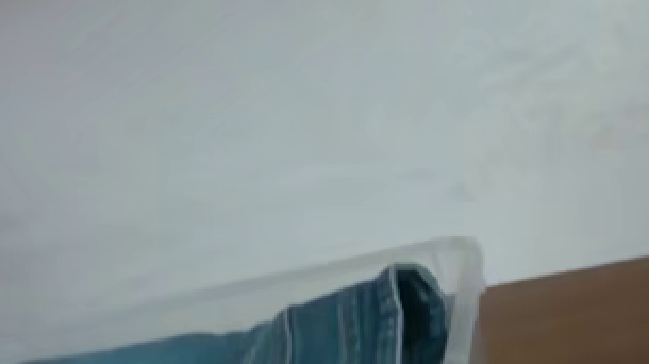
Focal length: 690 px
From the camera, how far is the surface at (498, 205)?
62.1 cm.
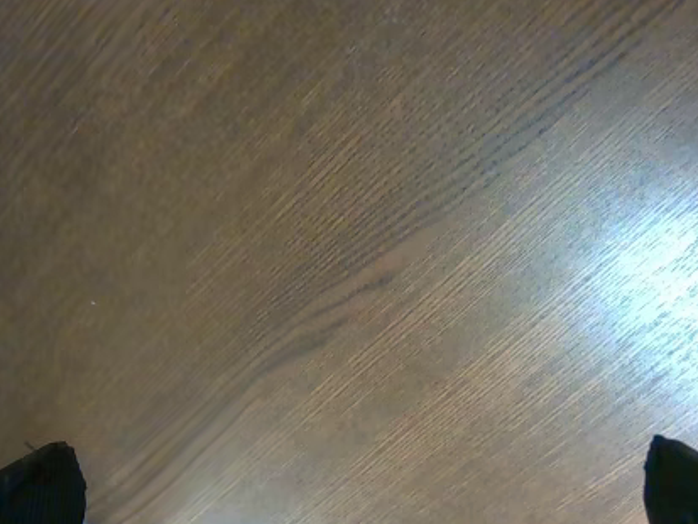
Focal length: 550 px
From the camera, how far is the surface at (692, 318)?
30.7 cm.
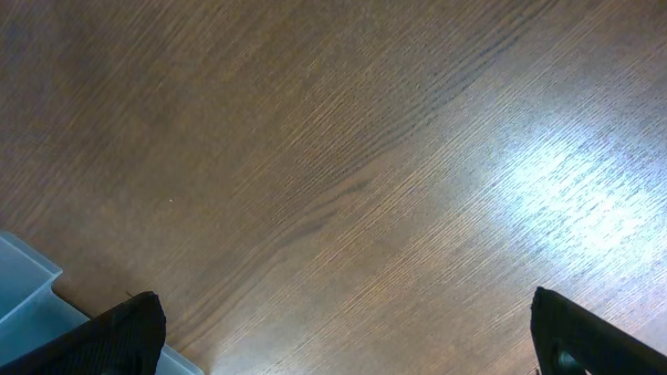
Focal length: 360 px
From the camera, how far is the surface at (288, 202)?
30.3 cm.
